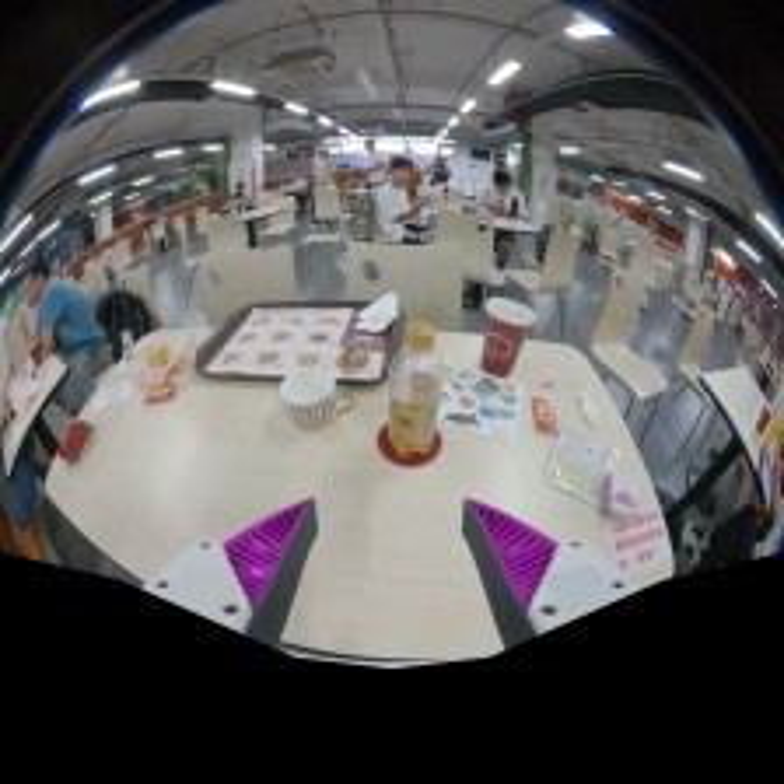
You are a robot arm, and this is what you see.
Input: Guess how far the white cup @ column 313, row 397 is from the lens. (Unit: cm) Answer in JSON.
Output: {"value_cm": 42}
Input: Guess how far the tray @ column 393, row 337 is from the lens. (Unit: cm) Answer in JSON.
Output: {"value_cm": 58}
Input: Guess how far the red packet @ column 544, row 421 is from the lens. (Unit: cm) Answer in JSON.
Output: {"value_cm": 46}
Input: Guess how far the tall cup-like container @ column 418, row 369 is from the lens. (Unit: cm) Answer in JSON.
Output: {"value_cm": 32}
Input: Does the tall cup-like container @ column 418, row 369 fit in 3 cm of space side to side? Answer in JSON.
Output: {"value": false}
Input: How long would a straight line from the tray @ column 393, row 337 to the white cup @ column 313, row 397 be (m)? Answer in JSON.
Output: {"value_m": 0.22}
